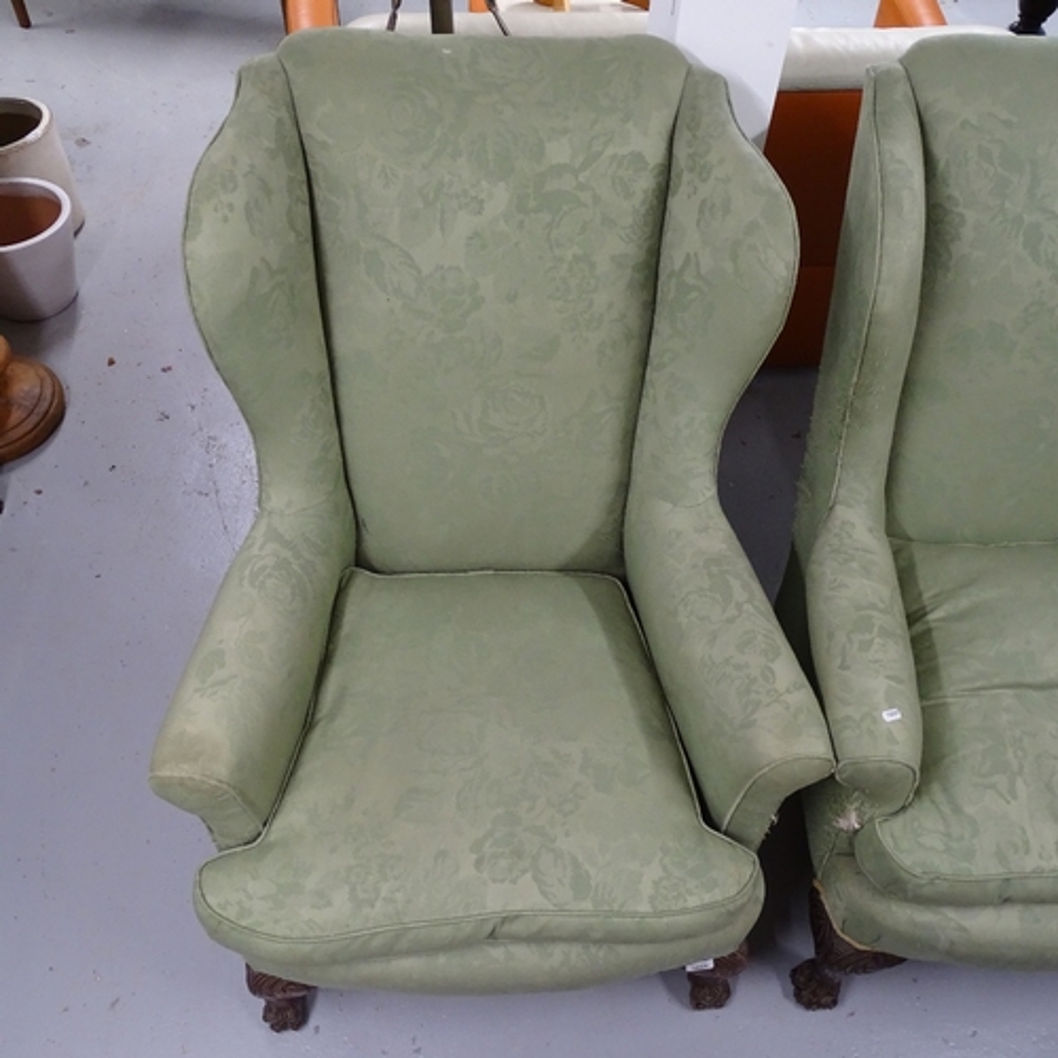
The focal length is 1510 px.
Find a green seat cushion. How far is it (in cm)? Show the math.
Position in the image: (481, 786)
Edges: (202, 870), (680, 752)
Size in the image = √((680 − 202)² + (870 − 752)²) = 492 px
Real size ≈ 50.0 cm
Distance from the camera = focal length × real size ÷ size in the image = 1510 × 50.0 ÷ 492 = 153.5 cm
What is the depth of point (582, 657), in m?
1.669
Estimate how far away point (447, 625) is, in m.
1.698
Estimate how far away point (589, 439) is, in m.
1.714
